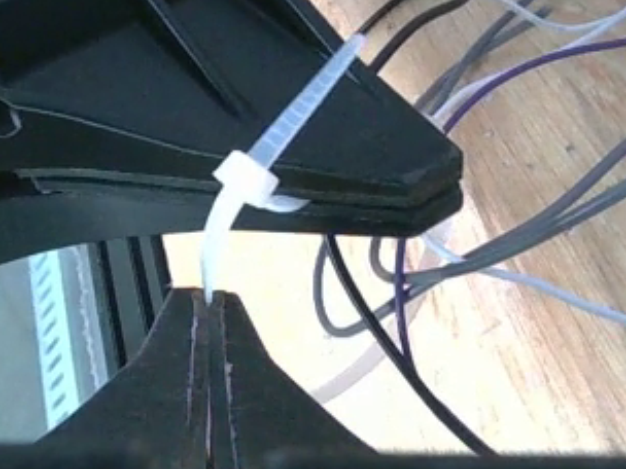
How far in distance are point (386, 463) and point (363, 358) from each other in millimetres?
233

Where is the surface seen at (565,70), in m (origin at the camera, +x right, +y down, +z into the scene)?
(0.067, -0.044, 0.223)

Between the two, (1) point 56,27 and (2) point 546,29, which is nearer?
(1) point 56,27

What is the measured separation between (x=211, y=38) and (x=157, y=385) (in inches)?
3.46

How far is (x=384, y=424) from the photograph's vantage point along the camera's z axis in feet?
0.83

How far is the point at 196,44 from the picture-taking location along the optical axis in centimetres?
15.3

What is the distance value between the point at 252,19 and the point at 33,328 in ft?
1.17

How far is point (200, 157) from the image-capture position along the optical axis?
0.457 feet

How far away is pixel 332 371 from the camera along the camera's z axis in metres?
0.27

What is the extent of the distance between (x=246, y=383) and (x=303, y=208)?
0.05 metres

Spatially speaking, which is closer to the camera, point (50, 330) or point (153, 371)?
point (153, 371)

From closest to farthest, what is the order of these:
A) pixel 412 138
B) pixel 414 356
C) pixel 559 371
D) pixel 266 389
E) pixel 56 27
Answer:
pixel 266 389
pixel 412 138
pixel 56 27
pixel 559 371
pixel 414 356

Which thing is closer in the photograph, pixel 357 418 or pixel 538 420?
pixel 538 420

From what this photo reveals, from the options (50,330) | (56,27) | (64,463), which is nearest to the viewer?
(64,463)

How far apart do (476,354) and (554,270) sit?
33 mm

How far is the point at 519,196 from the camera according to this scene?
0.748ft

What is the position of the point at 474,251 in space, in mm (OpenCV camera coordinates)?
(45, 5, 234)

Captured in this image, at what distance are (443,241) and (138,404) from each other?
167 mm

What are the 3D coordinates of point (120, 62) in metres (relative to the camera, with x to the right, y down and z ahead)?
(-0.039, -0.035, 0.159)

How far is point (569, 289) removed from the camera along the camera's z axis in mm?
213

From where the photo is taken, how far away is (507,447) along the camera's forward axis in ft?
0.72

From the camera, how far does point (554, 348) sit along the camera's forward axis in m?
0.21

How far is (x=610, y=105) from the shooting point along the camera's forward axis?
21.1 cm
